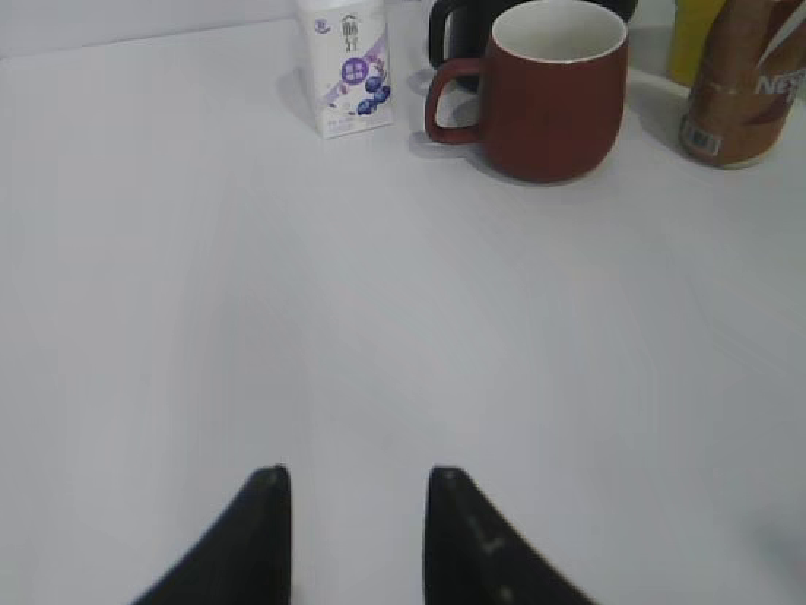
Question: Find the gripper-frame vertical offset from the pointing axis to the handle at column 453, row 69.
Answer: up: 0.063 meters

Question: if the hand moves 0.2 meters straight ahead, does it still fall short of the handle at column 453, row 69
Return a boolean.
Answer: true

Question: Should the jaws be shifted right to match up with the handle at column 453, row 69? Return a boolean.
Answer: true

